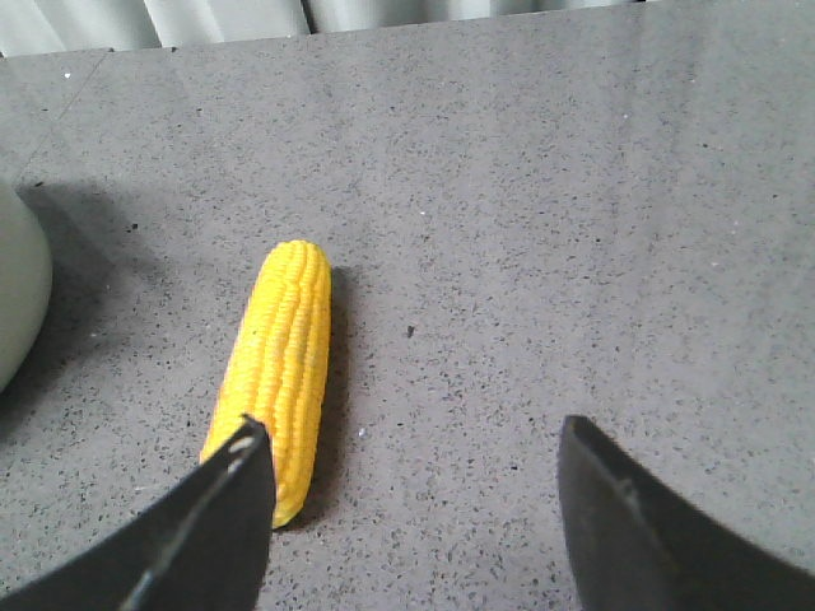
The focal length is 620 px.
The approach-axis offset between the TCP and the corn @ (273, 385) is 154 mm.
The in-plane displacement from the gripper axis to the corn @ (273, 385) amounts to 62 mm left and 69 mm down.
